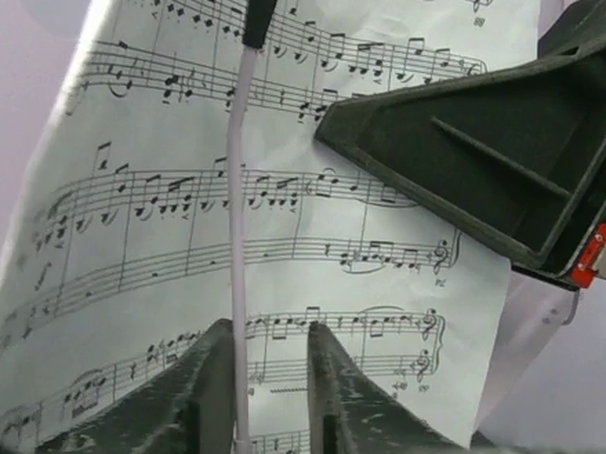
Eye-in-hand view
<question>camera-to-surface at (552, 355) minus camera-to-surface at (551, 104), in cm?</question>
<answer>~67.8 centimetres</answer>
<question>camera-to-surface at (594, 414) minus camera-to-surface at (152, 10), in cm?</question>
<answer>~69.8 centimetres</answer>
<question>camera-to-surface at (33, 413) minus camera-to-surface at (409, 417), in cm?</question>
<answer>~5.4 centimetres</answer>
